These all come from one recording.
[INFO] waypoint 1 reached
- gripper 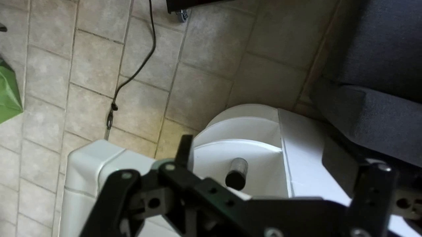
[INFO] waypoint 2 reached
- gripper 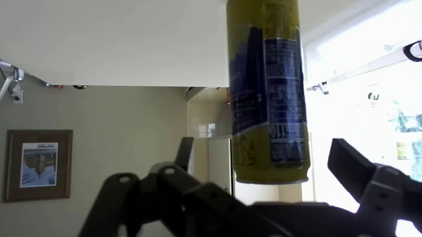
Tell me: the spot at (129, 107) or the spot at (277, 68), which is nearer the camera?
the spot at (277, 68)

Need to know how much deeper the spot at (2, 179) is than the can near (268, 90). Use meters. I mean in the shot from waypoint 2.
1.97 metres

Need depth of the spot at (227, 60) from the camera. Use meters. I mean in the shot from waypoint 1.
1.10 metres

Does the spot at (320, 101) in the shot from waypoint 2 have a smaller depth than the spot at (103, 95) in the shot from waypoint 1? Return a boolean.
false

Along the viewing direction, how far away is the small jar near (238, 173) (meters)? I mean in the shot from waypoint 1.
0.54 metres

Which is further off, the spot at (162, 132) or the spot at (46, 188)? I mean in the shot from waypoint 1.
the spot at (46, 188)

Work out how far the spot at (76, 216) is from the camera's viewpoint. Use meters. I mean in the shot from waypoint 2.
2.23 metres

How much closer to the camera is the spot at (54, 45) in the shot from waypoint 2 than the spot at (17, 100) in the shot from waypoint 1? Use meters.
1.09 metres

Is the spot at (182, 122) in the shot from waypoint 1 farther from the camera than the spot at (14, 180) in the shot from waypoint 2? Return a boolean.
false

